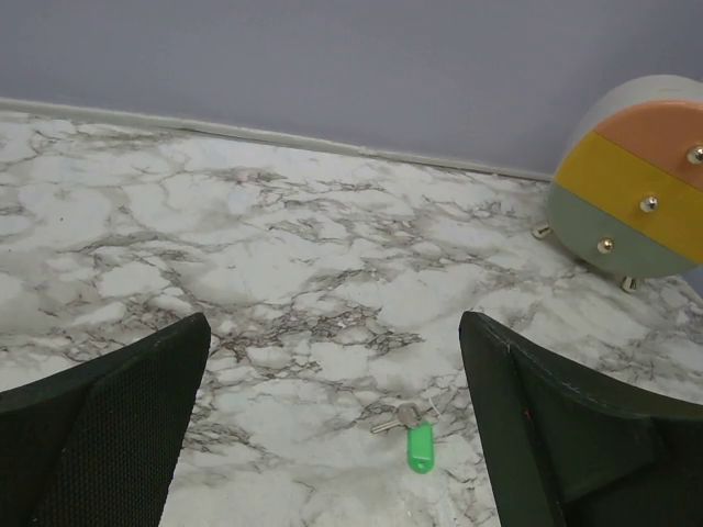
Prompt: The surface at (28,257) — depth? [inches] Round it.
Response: about 15 inches

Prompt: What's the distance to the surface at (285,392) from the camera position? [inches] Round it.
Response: about 15 inches

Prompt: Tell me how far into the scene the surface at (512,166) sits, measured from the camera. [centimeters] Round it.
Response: about 81 centimeters

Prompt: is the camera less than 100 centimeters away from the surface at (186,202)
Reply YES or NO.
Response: YES

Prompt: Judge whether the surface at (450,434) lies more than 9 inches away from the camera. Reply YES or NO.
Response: YES

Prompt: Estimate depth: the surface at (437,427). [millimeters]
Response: about 393 millimeters

